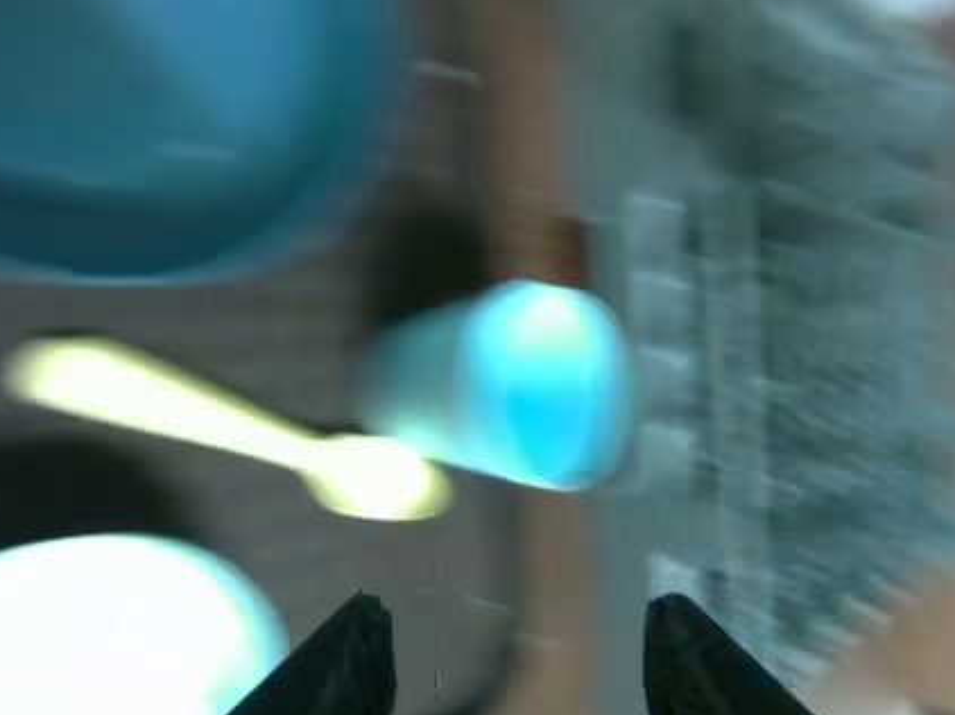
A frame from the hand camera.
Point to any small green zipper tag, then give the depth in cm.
I can't see the small green zipper tag here.

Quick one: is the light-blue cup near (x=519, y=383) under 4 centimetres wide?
no

